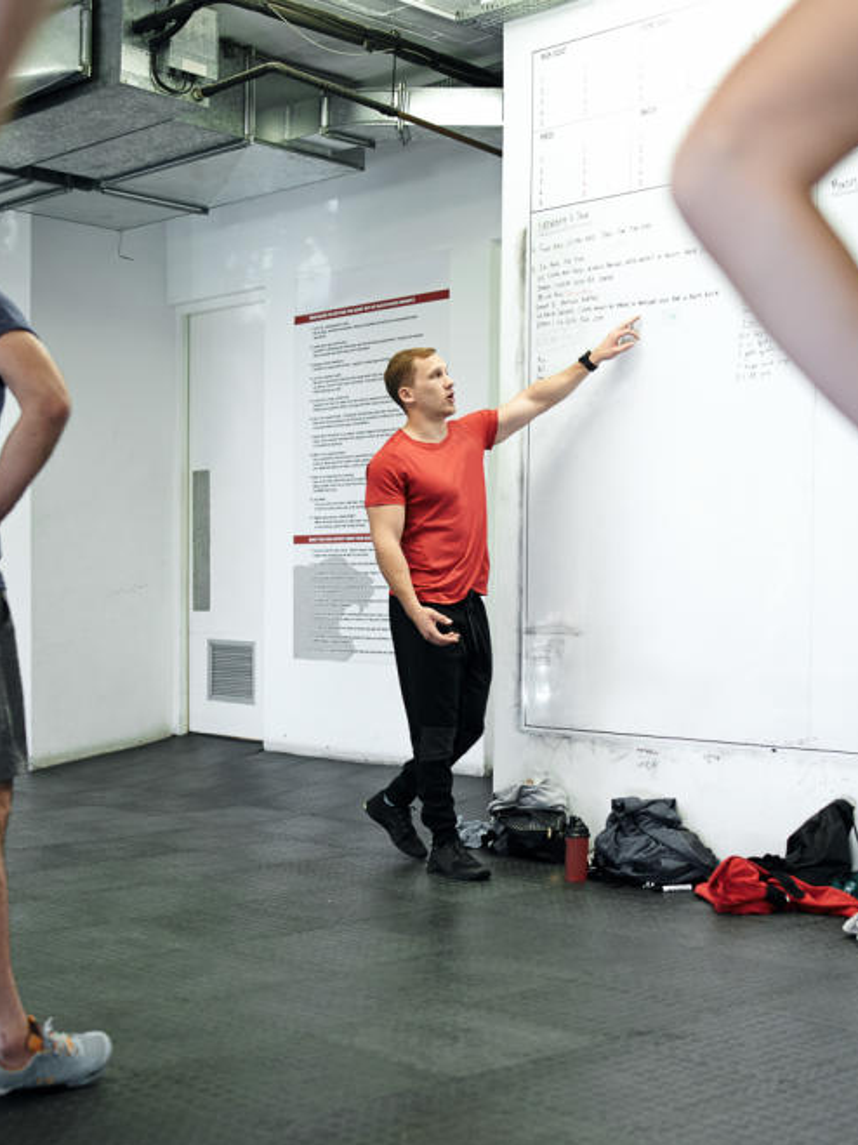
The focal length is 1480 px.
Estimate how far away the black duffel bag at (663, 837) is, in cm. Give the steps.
Edges: (591, 860), (719, 861)
Real size ≈ 38.1 cm
Size in the image = √((719 - 591)² + (861 - 860)²) = 128 px
Depth = focal length · real size / size in the image = 1480 · 38.1 / 128 = 440.5 cm
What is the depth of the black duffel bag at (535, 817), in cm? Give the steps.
Edges: (487, 828), (586, 828)
Real size ≈ 31.9 cm
Size in the image = 586 - 487 = 99 px
Depth = focal length · real size / size in the image = 1480 · 31.9 / 99 = 476.9 cm
